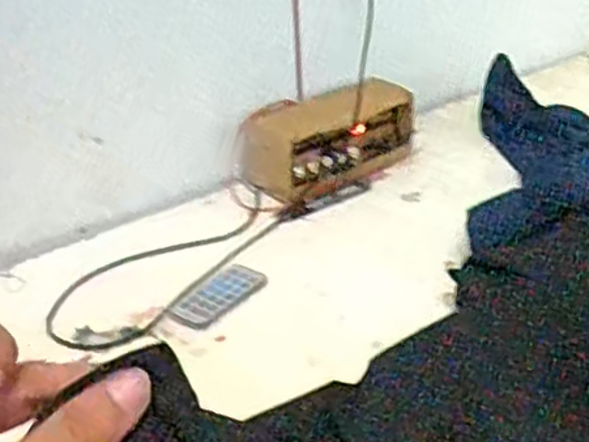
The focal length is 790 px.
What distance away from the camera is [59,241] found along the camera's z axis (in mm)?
760

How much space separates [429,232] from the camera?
0.739m

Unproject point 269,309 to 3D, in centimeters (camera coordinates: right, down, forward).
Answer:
(-2.1, 7.4, 66.0)

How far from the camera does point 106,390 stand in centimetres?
26.1

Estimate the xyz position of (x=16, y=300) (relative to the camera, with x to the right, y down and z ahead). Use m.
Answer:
(-0.234, 0.067, 0.684)

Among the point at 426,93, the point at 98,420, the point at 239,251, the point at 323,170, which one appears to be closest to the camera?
the point at 98,420

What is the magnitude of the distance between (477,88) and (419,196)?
0.277m

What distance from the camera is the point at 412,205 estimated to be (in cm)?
78.7

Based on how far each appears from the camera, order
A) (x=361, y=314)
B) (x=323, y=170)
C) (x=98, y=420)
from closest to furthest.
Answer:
1. (x=98, y=420)
2. (x=361, y=314)
3. (x=323, y=170)

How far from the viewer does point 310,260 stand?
27.80 inches

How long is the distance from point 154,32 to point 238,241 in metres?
0.202

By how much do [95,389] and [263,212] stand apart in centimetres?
53.1

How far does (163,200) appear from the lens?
80.5 cm

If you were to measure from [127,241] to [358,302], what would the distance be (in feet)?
0.831

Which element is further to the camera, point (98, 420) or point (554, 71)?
point (554, 71)

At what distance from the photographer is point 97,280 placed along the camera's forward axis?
0.693m

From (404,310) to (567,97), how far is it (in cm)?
51.8

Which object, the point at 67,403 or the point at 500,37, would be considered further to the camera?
the point at 500,37

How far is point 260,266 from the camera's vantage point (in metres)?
0.705

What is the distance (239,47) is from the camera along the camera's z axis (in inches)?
30.43

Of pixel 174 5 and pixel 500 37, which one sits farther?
pixel 500 37

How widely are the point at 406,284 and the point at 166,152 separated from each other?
0.899 ft

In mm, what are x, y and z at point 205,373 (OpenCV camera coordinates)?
(-66, 113, 591)
